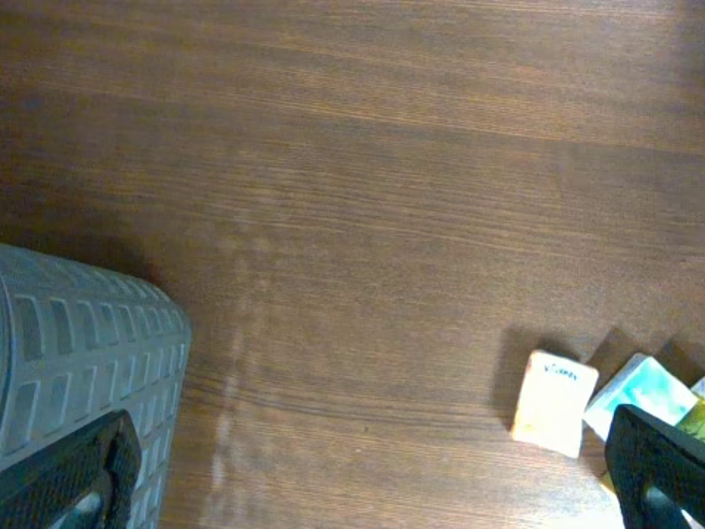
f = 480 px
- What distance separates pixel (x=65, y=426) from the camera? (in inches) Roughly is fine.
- ~9 inches
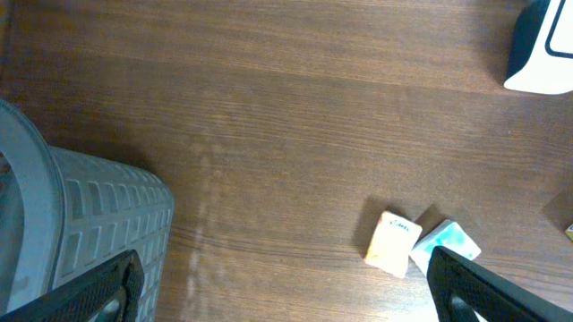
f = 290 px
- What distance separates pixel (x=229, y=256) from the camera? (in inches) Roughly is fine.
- ~17 inches
